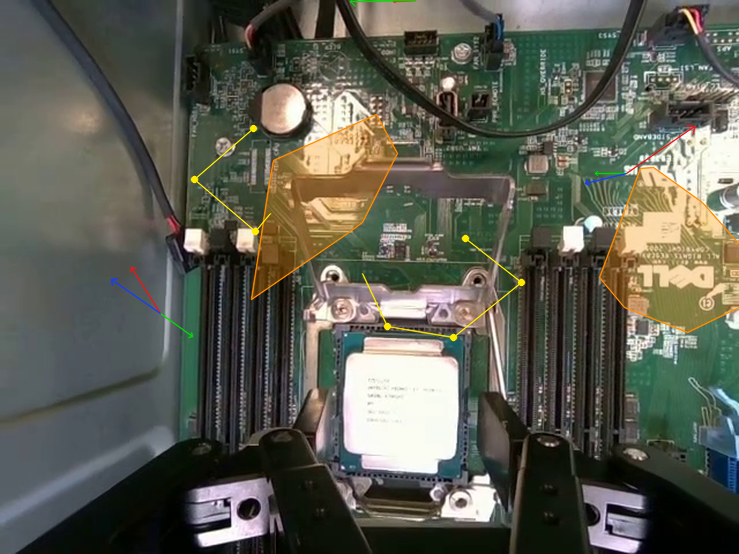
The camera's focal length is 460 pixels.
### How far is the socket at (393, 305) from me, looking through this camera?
17.4 cm

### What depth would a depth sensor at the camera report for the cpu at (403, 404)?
17.0 cm

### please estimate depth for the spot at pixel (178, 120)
18.5 cm

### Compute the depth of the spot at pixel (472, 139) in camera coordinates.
17.7 cm

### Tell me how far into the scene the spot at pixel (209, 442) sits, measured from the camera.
10.6 cm

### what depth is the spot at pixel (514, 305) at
17.4 cm

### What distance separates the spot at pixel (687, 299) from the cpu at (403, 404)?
11.2 cm

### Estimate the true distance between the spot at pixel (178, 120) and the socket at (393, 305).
11.6 cm

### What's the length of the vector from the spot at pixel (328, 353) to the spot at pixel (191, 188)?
9.0 cm

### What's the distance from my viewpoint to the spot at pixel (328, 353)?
18.0 cm

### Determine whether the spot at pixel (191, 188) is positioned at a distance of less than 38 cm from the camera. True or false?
true

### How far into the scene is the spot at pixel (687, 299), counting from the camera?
16.7 cm

